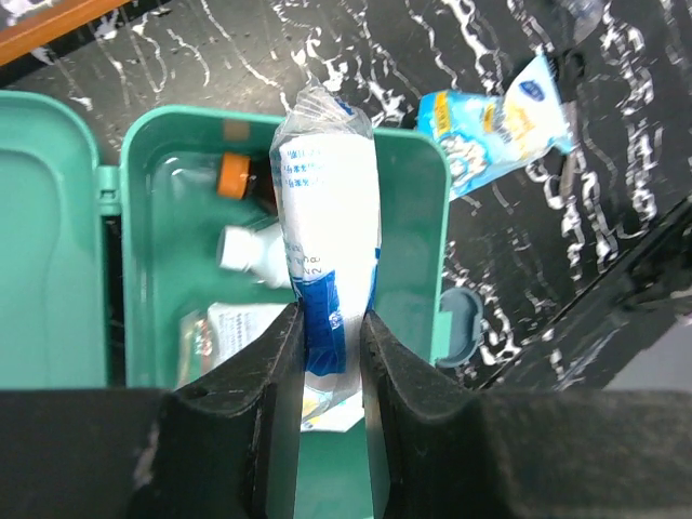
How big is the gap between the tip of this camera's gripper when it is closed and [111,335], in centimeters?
10.8

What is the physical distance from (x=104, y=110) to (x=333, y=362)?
0.235 metres

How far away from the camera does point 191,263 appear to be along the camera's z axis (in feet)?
0.964

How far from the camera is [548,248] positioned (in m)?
0.423

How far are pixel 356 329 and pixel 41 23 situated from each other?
243 millimetres

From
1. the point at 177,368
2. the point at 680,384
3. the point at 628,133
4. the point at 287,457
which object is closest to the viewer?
the point at 287,457

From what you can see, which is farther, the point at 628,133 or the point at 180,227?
the point at 628,133

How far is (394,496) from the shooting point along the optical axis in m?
0.070

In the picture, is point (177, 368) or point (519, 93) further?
point (519, 93)

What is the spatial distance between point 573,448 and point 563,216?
450 millimetres

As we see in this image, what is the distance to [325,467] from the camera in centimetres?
27.0

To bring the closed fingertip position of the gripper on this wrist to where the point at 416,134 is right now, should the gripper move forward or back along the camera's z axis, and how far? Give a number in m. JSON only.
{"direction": "forward", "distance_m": 0.064}

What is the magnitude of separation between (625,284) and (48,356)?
0.539 metres

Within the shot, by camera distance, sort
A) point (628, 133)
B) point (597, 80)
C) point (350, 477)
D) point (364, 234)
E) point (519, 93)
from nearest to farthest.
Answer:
1. point (364, 234)
2. point (350, 477)
3. point (519, 93)
4. point (597, 80)
5. point (628, 133)

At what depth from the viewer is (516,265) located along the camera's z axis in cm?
41.1

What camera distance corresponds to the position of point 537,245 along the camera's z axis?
16.42 inches

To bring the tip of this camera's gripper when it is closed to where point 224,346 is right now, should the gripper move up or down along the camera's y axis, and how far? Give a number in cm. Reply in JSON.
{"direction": "down", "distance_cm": 3.5}

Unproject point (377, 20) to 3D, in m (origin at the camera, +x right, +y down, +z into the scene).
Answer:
(0.030, -0.186, 0.323)

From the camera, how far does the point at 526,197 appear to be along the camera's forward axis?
0.402 m

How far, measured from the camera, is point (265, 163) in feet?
0.898

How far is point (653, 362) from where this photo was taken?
0.516 meters

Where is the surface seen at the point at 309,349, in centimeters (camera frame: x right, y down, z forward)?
(-0.9, 2.8, 13.6)

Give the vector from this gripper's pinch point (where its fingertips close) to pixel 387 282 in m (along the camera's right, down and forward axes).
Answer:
(0.034, -0.006, 0.128)

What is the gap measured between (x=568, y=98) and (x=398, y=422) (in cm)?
43.6

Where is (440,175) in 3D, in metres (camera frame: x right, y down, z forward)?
(0.054, -0.046, 0.225)

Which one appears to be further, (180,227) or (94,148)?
(180,227)

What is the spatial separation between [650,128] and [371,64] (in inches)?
13.18
